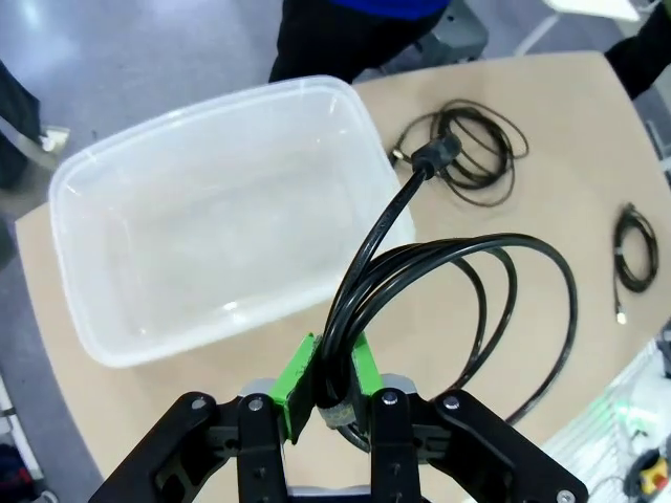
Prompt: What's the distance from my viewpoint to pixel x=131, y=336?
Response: 37.4 centimeters

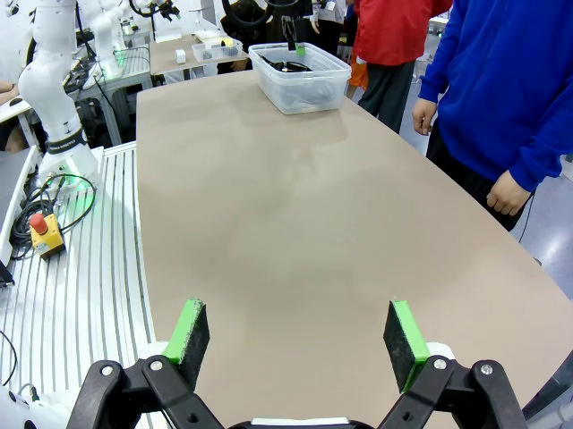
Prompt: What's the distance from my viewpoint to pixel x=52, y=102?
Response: 64.5 centimeters

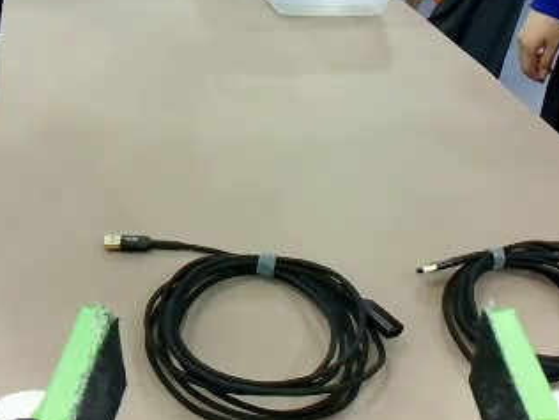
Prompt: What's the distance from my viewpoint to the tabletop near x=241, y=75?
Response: 70.4 centimeters

